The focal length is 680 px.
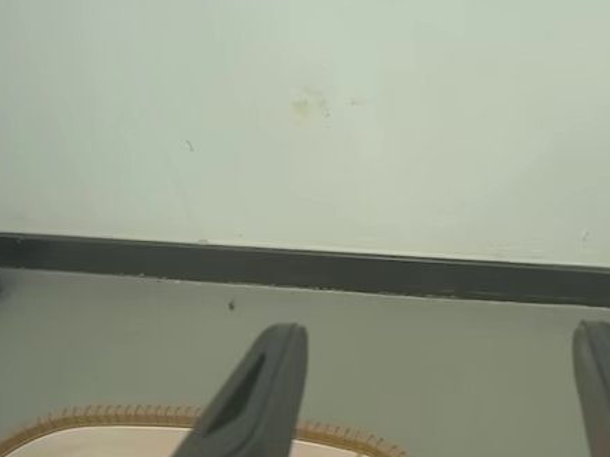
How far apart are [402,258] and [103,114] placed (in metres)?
0.298

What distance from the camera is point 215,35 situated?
0.585m

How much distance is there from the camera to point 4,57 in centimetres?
67.9

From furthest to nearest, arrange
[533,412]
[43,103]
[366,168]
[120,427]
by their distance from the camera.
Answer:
[43,103] → [366,168] → [533,412] → [120,427]

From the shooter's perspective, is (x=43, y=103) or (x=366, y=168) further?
(x=43, y=103)

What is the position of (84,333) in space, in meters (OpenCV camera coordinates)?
(-0.218, 0.109, 0.738)

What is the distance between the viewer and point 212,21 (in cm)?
57.9

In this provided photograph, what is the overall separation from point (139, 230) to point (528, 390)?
43.3cm

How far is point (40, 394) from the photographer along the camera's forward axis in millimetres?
682

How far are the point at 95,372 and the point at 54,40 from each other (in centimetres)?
29.7

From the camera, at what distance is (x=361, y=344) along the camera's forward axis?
63.2 cm

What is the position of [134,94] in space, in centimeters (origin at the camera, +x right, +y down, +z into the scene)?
(-14.2, -11.4, 65.2)

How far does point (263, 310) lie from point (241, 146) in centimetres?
16.3

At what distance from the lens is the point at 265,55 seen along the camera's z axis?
1.903 feet

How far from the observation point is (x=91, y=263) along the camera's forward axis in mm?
805

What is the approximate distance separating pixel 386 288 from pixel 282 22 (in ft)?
0.860

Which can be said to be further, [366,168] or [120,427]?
[366,168]

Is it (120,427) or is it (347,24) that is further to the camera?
(347,24)

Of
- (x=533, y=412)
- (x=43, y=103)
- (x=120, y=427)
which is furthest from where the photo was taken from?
(x=43, y=103)

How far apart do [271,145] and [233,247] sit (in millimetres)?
138

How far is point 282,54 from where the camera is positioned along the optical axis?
57.2 centimetres

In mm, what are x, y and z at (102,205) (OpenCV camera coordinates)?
(-198, -20, 754)

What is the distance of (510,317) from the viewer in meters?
0.612
